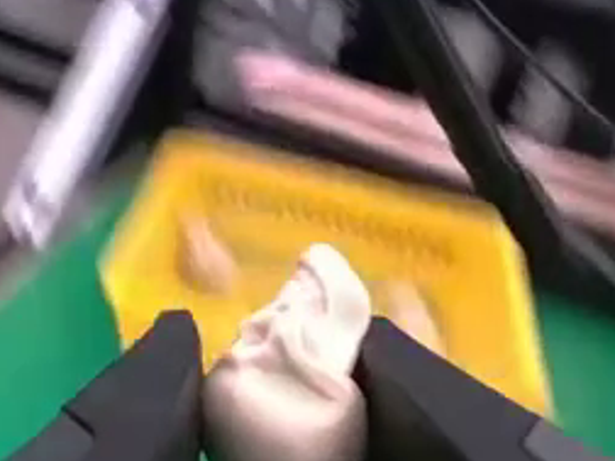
**Question:** Checking: how far is the yellow tray at column 328, row 208 from my camera right now?
Options: 21.2 centimeters | 36.5 centimeters
**Answer:** 36.5 centimeters

**Question:** Say which is more distant from the camera: the spot at pixel column 528, row 379 or the cream skull at column 294, row 413.
Options: the spot at pixel column 528, row 379 | the cream skull at column 294, row 413
**Answer:** the spot at pixel column 528, row 379

**Question:** Say whether the spot at pixel column 159, row 298 sits closer to the lens than the spot at pixel column 137, row 50 does.
Options: Yes | No
**Answer:** Yes

